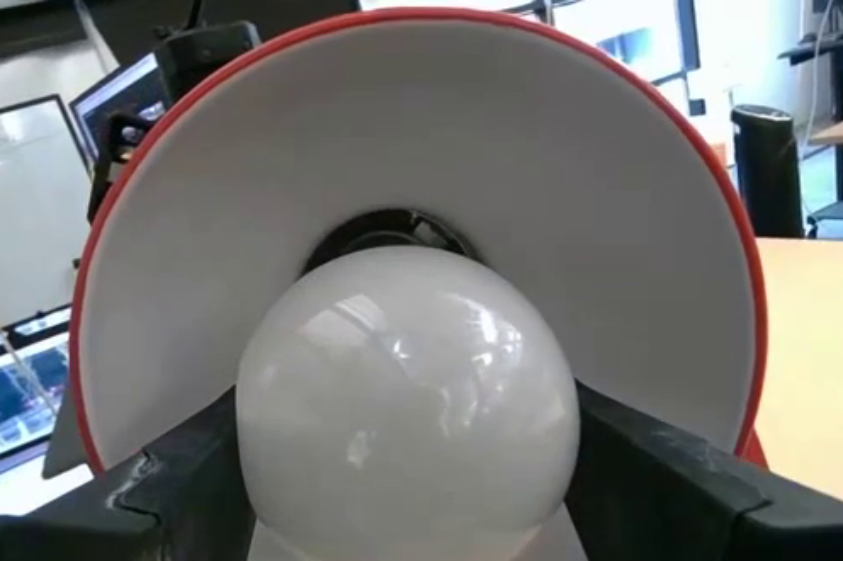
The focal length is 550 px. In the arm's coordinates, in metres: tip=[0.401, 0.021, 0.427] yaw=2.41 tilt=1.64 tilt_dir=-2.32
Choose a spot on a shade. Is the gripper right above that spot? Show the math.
Shade: pixel (313, 153)
Where the gripper would land: (412, 401)
Gap right in the image ≈ -0.004 m
Gap up in the image ≈ 0.009 m
Image right, in the arm's axes = (cos(yaw), sin(yaw)) = (cos(2.41), sin(2.41)) = (-0.744, 0.668)
Image up, in the arm's axes = (-sin(yaw), cos(yaw)) = (-0.668, -0.744)
Move = gap right × image right + gap up × image up = -0.004 × (-0.744, 0.668) + 0.009 × (-0.668, -0.744) = (-0.003, -0.009) m
Goal = tip + move = (0.401, 0.021) + (-0.003, -0.009) = (0.398, 0.012) m
Distance to move = √((-0.003)² + (-0.009)²) = 0.009 m
Lined up (within 0.02 m)? 0.009 < 0.02, so yes
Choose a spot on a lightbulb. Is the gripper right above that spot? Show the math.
Lightbulb: pixel (405, 407)
Where the gripper would land: (412, 401)
Gap right in the image ≈ 0.000 m
Gap up in the image ≈ -0.030 m
Image right, in the arm's axes = (cos(yaw), sin(yaw)) = (cos(2.41), sin(2.41)) = (-0.744, 0.668)
Image up, in the arm's axes = (-sin(yaw), cos(yaw)) = (-0.668, -0.744)
Move = gap right × image right + gap up × image up = 0.000 × (-0.744, 0.668) + (-0.030) × (-0.668, -0.744) = (0.020, 0.022) m
Goal = tip + move = (0.401, 0.021) + (0.020, 0.022) = (0.421, 0.043) m
Distance to move = √(0.020² + 0.022²) = 0.030 m
Lined up (within 0.02 m)? 0.030 ≥ 0.02, so no
